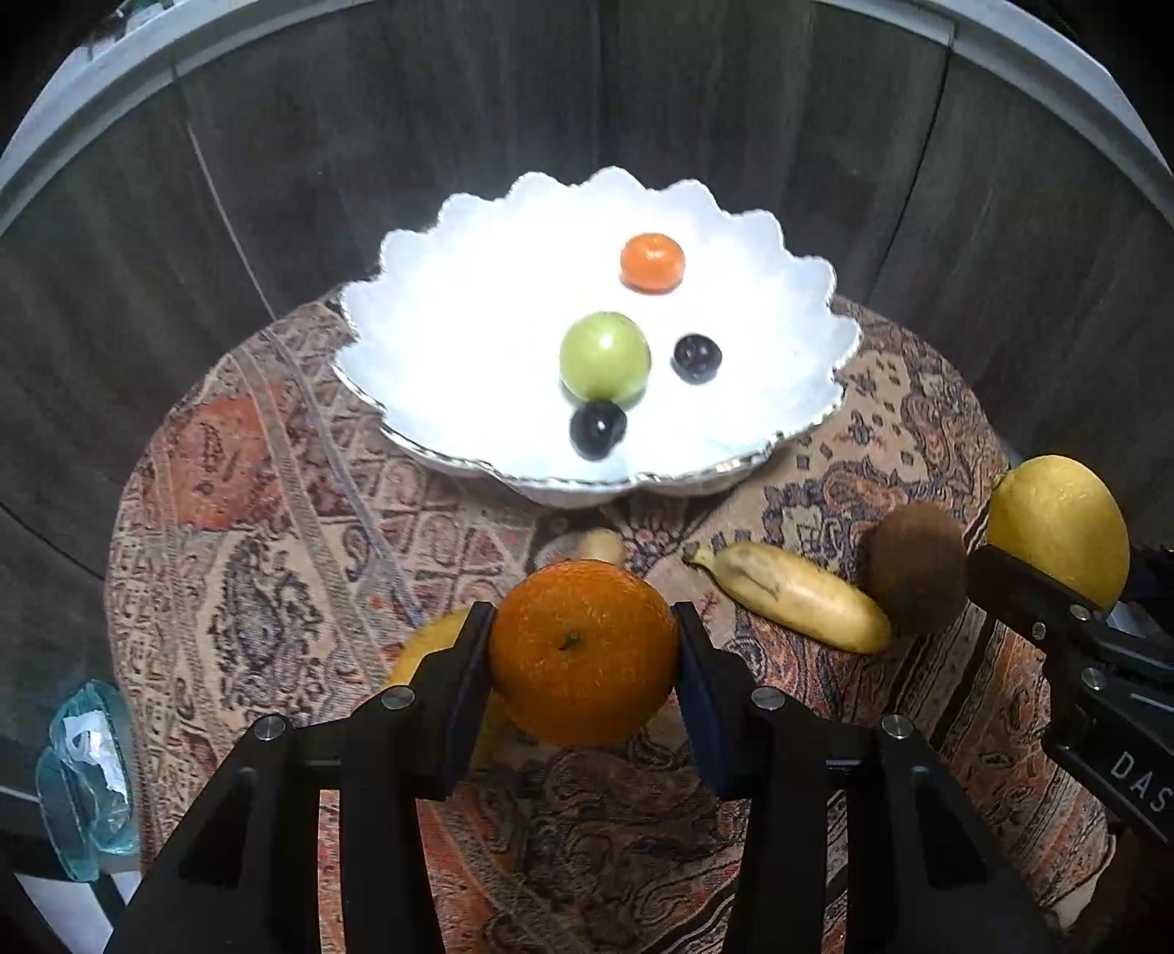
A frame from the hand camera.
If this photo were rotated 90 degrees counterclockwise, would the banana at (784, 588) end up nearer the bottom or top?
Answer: Top
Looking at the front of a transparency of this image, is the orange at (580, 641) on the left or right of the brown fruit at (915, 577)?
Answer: Left
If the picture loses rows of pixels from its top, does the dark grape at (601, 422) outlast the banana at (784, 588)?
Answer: No
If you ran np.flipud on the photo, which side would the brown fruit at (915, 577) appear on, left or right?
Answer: Right
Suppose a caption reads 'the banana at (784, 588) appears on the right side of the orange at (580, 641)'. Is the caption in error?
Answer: No
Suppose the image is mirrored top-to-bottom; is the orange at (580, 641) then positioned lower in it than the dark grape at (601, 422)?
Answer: No
